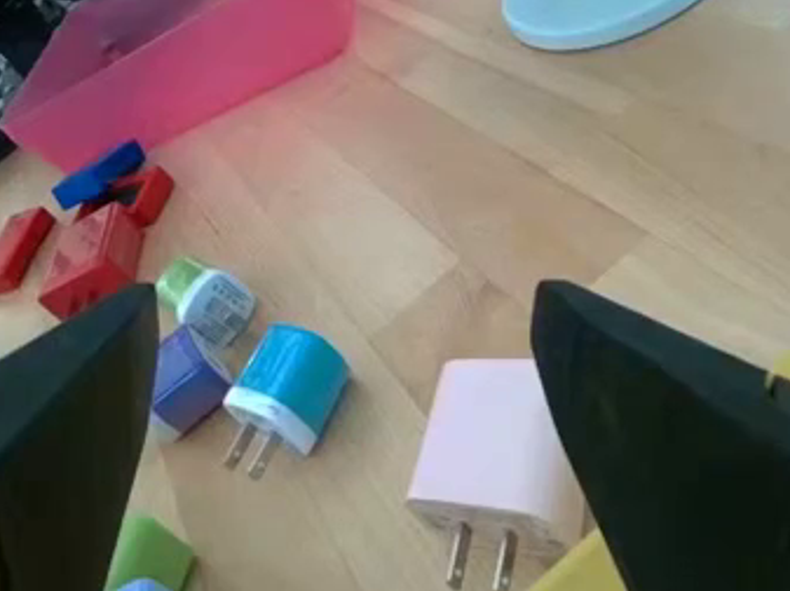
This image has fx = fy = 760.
The approach depth from the fingertips to the blue charger at x=282, y=397 is about 115 mm.
The pink plug block sits 105 mm from the gripper's fingertips.
The side offset from the fingertips to the blue charger at x=282, y=397 works out to 12 mm to the left.
